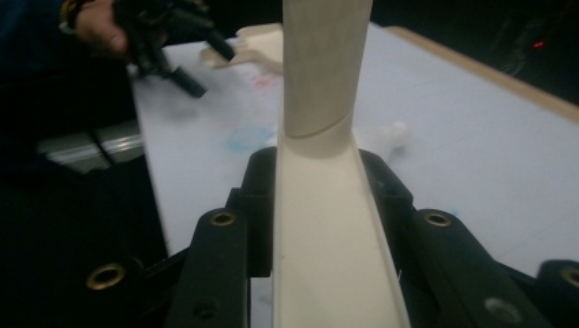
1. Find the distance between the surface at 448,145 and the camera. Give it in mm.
333
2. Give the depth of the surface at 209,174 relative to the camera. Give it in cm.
28.5
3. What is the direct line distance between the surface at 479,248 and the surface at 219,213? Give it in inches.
2.3
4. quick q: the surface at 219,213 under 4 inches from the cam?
yes
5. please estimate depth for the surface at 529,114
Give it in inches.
15.4
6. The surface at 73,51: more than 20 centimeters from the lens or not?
yes
